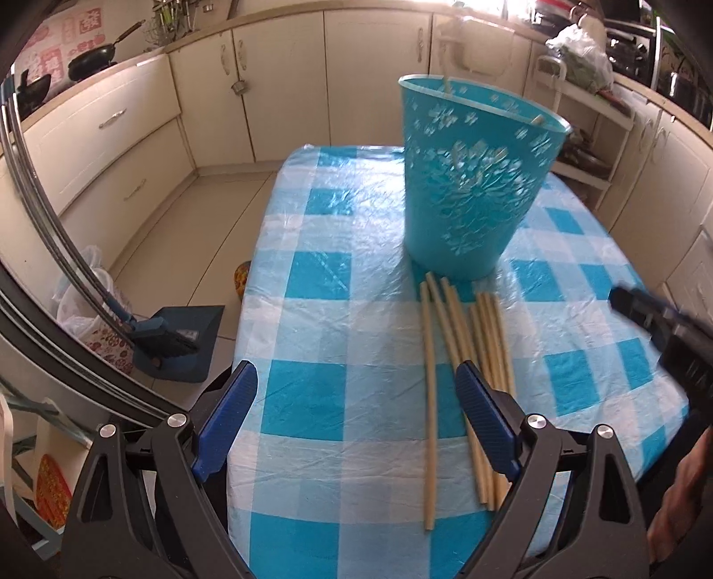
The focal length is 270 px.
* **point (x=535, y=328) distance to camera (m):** 0.206
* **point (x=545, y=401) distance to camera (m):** 0.164
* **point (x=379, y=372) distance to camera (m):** 0.189
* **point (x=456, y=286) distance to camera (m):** 0.237
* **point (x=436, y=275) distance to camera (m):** 0.244
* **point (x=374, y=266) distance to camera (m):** 0.252
